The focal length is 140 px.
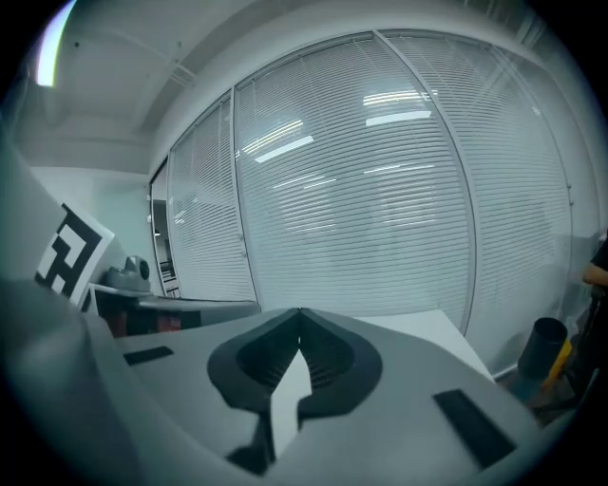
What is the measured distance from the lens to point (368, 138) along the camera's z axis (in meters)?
0.42

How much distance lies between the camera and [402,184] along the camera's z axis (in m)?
0.41

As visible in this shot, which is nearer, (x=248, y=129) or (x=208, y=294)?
(x=248, y=129)

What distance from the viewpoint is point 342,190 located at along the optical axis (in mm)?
488

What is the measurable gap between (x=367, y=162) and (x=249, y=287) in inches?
30.21

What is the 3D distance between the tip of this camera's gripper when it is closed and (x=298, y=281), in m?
0.52

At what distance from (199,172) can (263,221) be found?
61.9cm

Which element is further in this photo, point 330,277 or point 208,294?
point 208,294

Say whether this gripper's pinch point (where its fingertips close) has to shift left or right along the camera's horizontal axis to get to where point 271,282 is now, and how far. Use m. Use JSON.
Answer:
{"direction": "left", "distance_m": 0.147}

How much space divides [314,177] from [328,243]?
0.25 metres

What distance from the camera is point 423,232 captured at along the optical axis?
409mm

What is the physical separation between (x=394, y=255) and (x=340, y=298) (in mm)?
266

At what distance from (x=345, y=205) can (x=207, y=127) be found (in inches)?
40.71

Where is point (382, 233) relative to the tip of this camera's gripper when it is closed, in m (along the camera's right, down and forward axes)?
(0.282, -0.075, 0.356)

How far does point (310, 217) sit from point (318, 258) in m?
0.16

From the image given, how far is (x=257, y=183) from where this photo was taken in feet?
2.00

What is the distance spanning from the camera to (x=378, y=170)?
432 millimetres

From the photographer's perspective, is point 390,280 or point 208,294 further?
point 208,294

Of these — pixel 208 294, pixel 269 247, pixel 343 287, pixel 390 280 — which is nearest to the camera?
pixel 390 280

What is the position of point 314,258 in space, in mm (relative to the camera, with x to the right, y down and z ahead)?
(46, 74, 565)

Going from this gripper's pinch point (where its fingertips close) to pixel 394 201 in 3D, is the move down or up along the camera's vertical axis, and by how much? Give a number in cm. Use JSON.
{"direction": "up", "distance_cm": 18.4}

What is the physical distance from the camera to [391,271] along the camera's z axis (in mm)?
465

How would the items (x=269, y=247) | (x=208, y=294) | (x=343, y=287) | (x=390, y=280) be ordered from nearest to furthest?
(x=390, y=280), (x=343, y=287), (x=269, y=247), (x=208, y=294)

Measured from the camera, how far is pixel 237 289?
73.7 cm

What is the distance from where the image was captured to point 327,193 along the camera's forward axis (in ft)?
1.67

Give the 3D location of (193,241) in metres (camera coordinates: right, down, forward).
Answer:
(-0.764, 0.010, 0.852)

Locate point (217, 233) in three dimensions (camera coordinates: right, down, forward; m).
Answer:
(-0.490, -0.035, 0.741)
